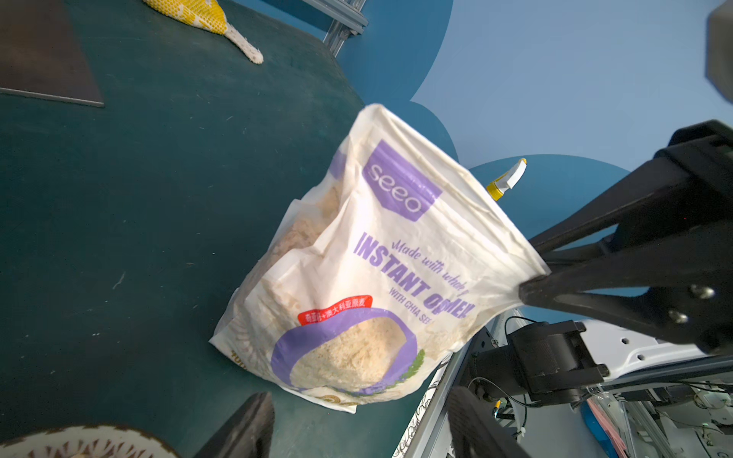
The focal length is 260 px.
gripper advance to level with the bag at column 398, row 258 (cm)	3.2
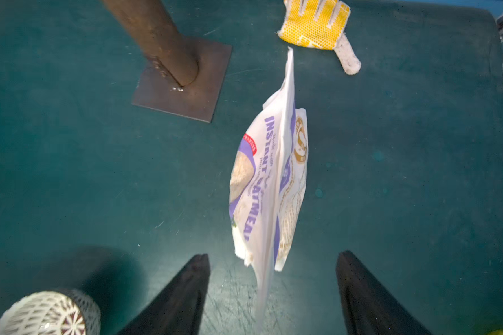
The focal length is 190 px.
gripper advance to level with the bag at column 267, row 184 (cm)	5.7
